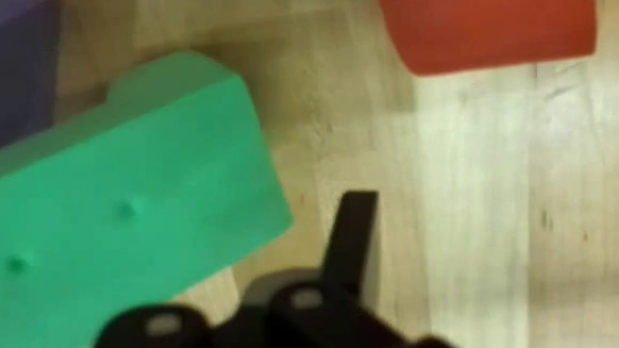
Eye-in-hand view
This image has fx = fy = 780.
Query: If you measured from the camera, how much farther would point column 445, row 164 be than point column 196, row 325? Tell me briefly.
Result: Something like 75 mm.
Query: What's the distance from my viewpoint to point column 141, row 331? Tell me briefly.
Result: Approximately 110 mm.
Query: What's the 3D distance point column 285, row 73 to point column 196, row 325? Tell me briefly.
Result: Estimated: 87 mm.
Query: Could you estimate how far point column 285, row 73 is from the camera? Tell me briefly.
Result: Roughly 186 mm.
